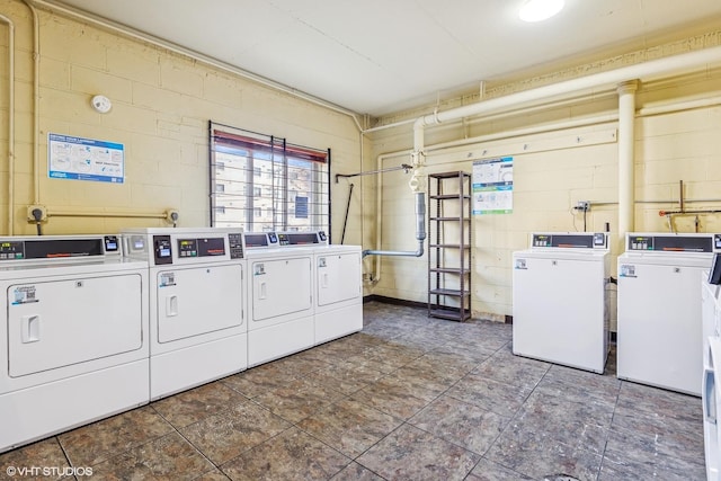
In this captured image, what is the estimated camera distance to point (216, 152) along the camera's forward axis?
149 inches

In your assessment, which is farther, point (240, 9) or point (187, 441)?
point (240, 9)

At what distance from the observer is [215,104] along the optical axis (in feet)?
12.2

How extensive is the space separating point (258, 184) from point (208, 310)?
184 centimetres

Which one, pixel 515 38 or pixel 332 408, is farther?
pixel 515 38

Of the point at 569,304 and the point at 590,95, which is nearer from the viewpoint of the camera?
the point at 569,304

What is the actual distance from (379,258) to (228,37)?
11.3 feet

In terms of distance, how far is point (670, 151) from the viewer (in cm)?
333

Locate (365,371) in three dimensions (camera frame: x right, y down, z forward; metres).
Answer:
(0.04, 1.07, 2.96)

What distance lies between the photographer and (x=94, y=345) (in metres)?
2.21

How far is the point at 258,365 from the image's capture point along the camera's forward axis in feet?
10.2

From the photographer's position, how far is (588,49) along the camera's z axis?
3.42 metres

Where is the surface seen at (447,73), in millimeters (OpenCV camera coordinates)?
(961, -1836, 3973)

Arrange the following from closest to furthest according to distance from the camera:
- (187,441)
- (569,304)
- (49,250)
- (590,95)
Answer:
(187,441) → (49,250) → (569,304) → (590,95)

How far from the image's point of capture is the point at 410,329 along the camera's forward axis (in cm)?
414

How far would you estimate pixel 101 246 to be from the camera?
2729 millimetres

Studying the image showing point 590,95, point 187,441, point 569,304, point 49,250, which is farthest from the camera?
point 590,95

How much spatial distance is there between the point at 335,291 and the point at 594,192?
2.88 metres

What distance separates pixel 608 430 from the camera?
208 centimetres

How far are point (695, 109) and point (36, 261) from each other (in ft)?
17.7

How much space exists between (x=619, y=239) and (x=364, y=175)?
128 inches

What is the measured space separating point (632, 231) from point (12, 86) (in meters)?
5.21

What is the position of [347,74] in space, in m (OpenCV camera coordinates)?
(-0.14, -1.83, 3.98)
